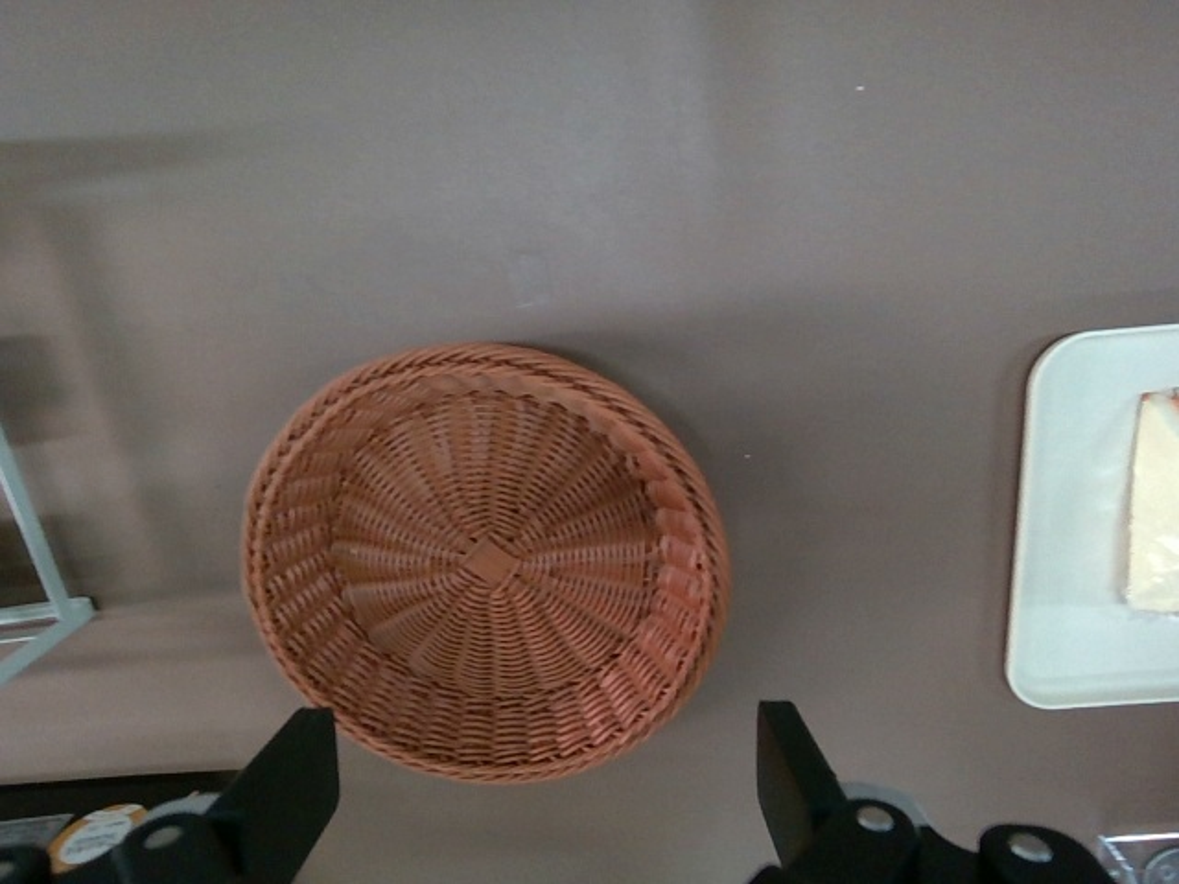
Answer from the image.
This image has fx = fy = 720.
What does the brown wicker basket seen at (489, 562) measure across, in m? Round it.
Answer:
0.28m
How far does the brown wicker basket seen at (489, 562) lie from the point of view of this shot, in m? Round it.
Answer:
0.47m
